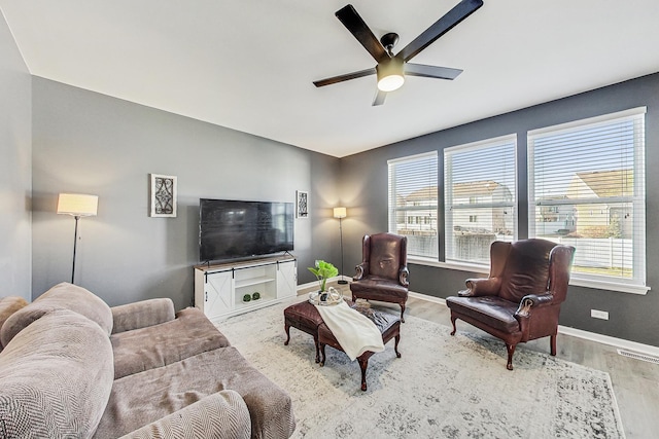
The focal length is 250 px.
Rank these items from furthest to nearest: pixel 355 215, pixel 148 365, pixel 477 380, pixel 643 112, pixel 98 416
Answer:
pixel 355 215 > pixel 643 112 > pixel 477 380 > pixel 148 365 > pixel 98 416

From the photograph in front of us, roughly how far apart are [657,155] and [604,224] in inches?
30.7

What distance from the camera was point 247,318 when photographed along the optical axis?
346cm

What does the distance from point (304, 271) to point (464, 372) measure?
3.26 meters

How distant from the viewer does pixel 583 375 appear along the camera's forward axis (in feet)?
7.12

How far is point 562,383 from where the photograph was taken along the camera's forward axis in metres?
2.07

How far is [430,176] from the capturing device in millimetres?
4281

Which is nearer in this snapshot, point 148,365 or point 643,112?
point 148,365

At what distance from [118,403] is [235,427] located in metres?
0.69

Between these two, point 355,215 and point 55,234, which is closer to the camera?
point 55,234

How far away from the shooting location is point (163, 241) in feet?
11.0

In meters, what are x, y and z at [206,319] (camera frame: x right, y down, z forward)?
(-1.08, 0.88, 2.23)

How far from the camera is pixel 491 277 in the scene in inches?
122

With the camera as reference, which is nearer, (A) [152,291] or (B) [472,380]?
(B) [472,380]

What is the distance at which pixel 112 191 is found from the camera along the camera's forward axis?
2.98 meters

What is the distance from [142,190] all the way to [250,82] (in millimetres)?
1941

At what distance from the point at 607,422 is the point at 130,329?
3.53m

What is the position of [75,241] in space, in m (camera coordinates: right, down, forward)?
(-2.59, 0.22, 2.58)

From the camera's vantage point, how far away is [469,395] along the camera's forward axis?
76.9 inches

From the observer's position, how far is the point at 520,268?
2908 millimetres

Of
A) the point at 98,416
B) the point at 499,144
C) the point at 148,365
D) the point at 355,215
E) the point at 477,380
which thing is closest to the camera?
the point at 98,416

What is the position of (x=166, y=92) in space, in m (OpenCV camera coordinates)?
(-1.84, -1.44, 2.86)

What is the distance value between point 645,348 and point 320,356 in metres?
3.24
